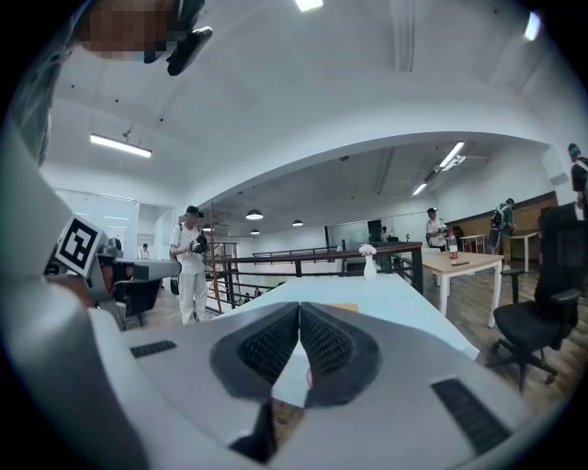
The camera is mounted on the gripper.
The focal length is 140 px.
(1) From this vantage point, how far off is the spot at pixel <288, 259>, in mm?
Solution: 1649 mm from the camera.
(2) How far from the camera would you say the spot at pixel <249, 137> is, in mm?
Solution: That's 2093 mm.
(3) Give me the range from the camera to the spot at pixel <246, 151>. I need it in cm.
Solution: About 207.4 cm from the camera.
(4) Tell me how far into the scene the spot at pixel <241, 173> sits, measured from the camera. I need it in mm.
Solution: About 2057 mm.
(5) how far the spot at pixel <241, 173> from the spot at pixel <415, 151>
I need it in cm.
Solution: 459.8 cm
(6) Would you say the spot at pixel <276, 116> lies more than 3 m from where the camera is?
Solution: Nope
